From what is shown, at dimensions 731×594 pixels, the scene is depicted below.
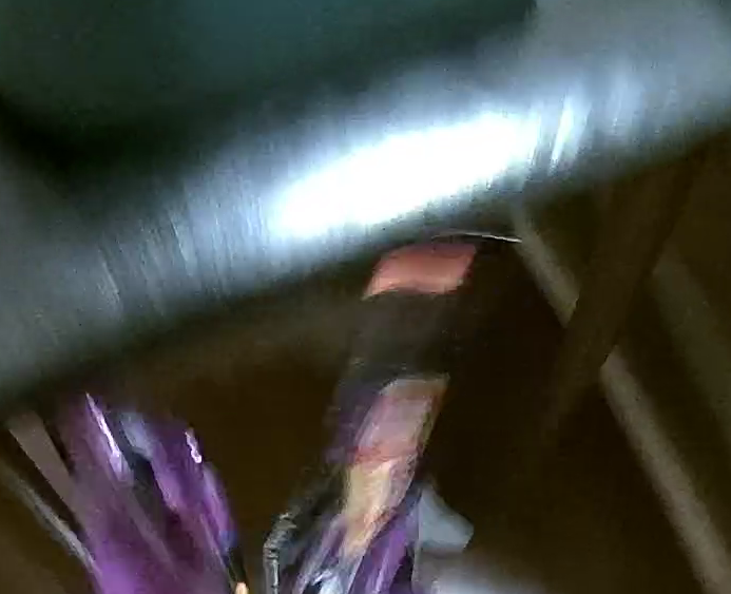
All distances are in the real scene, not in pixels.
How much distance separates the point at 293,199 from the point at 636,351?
0.529 meters

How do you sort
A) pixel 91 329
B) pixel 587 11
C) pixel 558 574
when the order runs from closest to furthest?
pixel 91 329, pixel 587 11, pixel 558 574

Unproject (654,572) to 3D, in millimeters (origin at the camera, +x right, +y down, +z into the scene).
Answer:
(238, 209, 579)

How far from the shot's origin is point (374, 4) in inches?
8.05

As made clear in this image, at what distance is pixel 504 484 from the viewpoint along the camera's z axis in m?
0.609

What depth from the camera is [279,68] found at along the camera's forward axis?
0.200m

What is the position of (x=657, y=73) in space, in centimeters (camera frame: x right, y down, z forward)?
(9.2, -7.3, 23.0)

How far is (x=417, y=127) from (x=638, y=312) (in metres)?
0.501

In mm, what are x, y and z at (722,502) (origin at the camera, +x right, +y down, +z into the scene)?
(298, 154, 588)

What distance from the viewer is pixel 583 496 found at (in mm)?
607

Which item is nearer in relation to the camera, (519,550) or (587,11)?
(587,11)

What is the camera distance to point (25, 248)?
0.180 meters

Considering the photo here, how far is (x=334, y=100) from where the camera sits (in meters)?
0.203

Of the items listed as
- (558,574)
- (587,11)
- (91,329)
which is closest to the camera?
(91,329)

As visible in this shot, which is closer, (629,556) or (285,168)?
(285,168)

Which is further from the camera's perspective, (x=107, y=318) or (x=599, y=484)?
(x=599, y=484)

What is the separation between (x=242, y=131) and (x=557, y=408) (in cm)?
43.5

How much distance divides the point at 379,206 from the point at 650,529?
501 mm

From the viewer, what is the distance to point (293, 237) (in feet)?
0.642

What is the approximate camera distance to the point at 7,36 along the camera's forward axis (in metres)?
0.172

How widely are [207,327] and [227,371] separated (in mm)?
465

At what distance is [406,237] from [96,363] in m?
0.085

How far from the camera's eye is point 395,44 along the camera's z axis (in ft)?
0.692
